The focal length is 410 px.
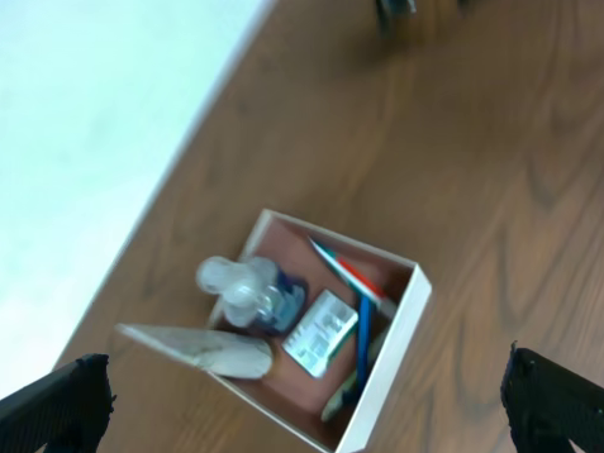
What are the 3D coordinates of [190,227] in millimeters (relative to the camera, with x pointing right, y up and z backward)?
(-178, -1, -655)

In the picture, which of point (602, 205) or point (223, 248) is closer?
point (602, 205)

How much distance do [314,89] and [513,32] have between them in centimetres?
28.5

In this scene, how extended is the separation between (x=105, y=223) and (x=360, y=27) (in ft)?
1.686

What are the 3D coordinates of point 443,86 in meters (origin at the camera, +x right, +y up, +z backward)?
(0.192, 0.190, -0.558)

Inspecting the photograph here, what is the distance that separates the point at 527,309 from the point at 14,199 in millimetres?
628

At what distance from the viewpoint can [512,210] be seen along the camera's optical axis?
1.518 feet

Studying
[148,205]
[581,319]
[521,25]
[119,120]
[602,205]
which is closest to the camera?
[581,319]

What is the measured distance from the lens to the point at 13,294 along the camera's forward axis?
0.569 metres

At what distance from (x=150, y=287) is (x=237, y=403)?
0.785ft

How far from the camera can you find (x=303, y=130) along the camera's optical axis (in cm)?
63.0

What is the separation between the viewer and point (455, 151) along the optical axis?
0.517m

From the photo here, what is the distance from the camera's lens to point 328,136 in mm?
608

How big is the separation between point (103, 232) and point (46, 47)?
27.4 centimetres

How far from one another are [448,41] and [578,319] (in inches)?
15.78

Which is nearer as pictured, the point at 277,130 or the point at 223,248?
the point at 223,248

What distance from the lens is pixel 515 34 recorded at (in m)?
0.541

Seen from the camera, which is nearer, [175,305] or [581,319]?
[581,319]

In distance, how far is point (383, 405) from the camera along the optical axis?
44.3 cm

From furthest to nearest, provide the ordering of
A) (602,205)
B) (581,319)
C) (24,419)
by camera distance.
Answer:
(602,205) → (581,319) → (24,419)

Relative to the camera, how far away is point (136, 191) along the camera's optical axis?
67.2 cm

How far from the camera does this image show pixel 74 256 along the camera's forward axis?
0.623 metres

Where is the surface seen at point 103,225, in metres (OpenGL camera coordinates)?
(-0.315, 0.001, -0.644)
